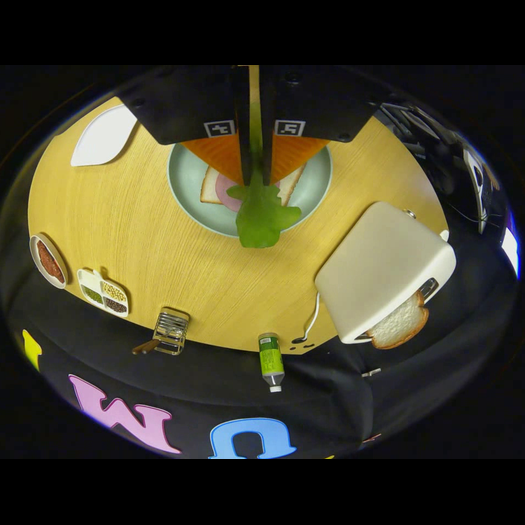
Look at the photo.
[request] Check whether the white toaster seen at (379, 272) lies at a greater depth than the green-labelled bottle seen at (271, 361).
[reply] No
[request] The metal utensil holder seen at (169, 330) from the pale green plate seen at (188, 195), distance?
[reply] About 34.4 cm.
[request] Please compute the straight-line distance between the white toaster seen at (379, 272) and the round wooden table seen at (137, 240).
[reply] Best guess: 37.7 cm.
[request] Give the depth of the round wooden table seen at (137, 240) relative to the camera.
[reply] Roughly 25.3 cm from the viewpoint.
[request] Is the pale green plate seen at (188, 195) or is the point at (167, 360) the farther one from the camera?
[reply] My answer is the point at (167, 360).
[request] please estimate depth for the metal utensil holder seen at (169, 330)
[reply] It's 35.4 cm away.
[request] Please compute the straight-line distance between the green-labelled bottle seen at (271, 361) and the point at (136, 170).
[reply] Somewhere around 56.9 cm.
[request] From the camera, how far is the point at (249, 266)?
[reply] The point at (249, 266) sits about 32.6 cm away.
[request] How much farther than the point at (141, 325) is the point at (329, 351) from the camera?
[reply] The gap is 36.2 cm.
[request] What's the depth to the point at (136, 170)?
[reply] It's 17.5 cm away.
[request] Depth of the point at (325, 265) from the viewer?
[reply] 31.2 cm, roughly.
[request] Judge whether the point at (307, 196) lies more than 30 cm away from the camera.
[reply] No
